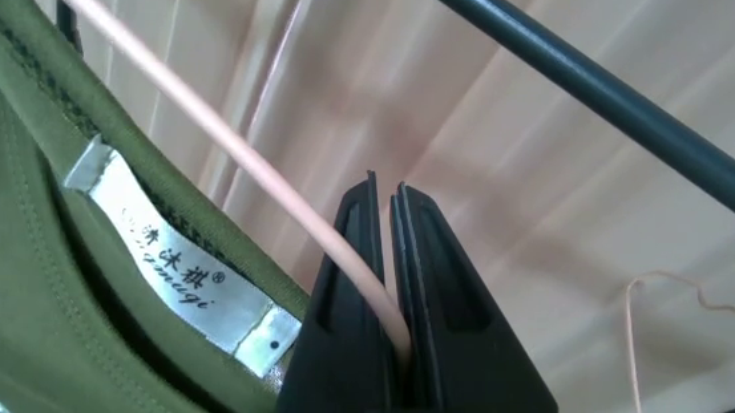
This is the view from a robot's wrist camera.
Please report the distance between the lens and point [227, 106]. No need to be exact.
72cm

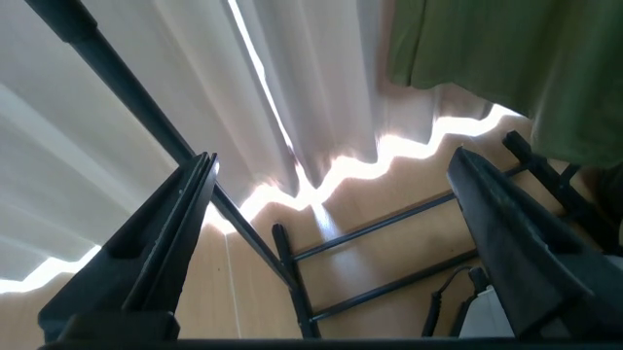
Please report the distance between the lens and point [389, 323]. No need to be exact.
77cm

